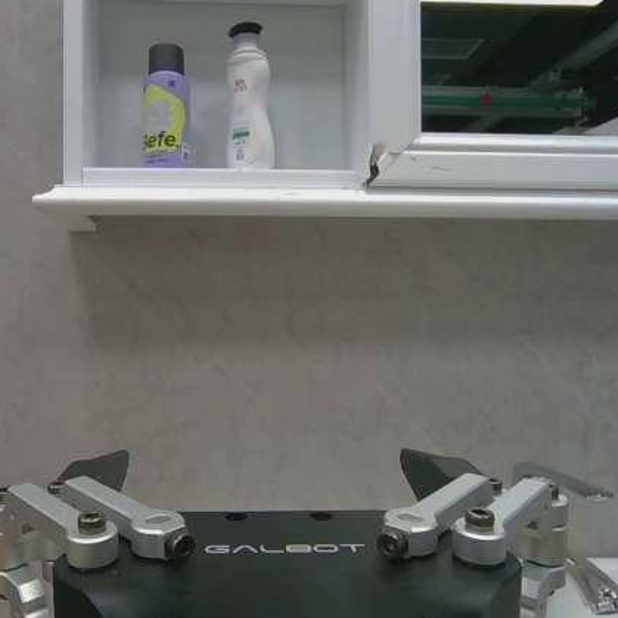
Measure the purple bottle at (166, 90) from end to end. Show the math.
Real size ≈ 11.9 cm
Edge pixels: (166, 43), (166, 167)
Size in pixels = 167 - 43 = 124 px
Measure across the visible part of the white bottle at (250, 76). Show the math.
Real size ≈ 13.8 cm
Edge pixels: (250, 22), (250, 167)
Size in pixels = 167 - 22 = 145 px
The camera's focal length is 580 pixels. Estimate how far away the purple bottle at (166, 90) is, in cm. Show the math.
Depth = focal length × real size / size in pixels = 580 × 11.9 / 124 = 55.7 cm
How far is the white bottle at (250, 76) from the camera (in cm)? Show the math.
Depth = focal length × real size / size in pixels = 580 × 13.8 / 145 = 55.2 cm
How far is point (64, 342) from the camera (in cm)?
62.2
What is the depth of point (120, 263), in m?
0.623
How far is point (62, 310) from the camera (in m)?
0.622
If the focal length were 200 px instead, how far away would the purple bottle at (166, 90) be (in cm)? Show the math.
Depth = focal length × real size / size in pixels = 200 × 11.9 / 124 = 19.2 cm
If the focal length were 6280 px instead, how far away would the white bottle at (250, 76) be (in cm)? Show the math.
Depth = focal length × real size / size in pixels = 6280 × 13.8 / 145 = 597.7 cm
